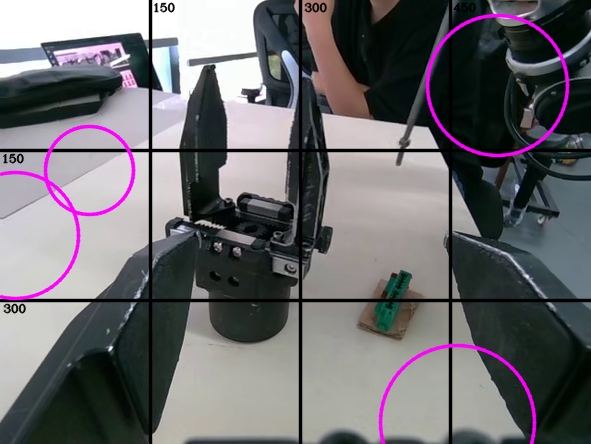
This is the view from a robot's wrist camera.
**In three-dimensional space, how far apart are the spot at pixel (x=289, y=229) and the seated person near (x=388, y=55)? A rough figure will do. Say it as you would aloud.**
seventy-four centimetres

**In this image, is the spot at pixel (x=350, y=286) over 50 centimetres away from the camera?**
no

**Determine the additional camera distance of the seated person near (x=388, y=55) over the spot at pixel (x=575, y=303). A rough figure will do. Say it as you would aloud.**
seventy-three centimetres

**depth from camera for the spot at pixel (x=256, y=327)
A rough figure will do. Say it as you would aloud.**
twenty centimetres

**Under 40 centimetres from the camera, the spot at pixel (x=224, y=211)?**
yes

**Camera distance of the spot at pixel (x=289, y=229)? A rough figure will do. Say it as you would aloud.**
eighteen centimetres

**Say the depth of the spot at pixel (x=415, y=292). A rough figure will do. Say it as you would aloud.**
twenty-four centimetres

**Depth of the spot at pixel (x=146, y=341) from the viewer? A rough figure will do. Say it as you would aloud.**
seven centimetres

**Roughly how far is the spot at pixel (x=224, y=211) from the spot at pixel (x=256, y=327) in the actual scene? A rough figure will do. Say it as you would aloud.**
six centimetres

